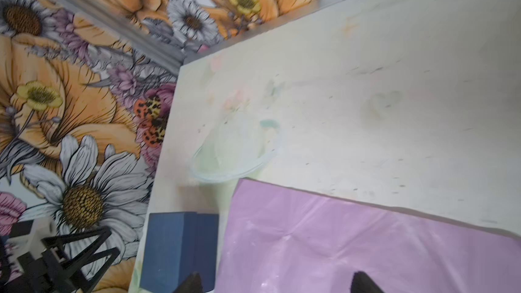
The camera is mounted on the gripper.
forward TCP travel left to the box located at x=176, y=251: 7.2in
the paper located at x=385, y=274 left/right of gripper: Right
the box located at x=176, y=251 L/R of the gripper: Left
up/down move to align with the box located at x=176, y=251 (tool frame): 7.1in down
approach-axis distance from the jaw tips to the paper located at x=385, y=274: 3.6in
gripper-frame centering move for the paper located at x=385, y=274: 4.8in to the right; 4.5in down
